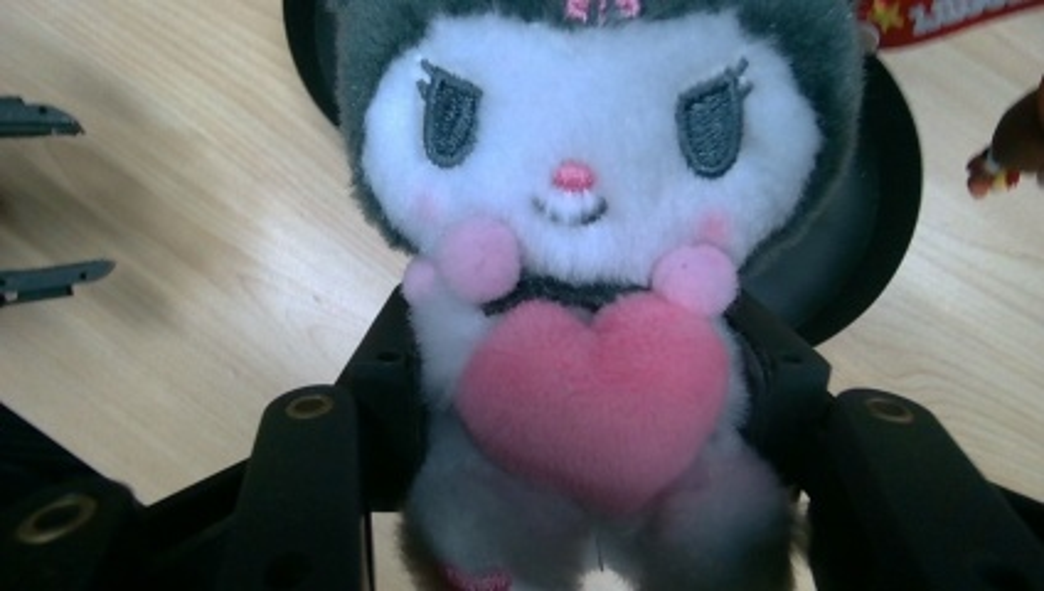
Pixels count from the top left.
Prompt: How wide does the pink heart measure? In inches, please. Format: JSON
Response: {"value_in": 1.3}

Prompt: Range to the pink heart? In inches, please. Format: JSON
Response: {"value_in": 2.7}

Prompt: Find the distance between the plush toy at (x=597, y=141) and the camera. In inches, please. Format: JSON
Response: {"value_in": 2.8}

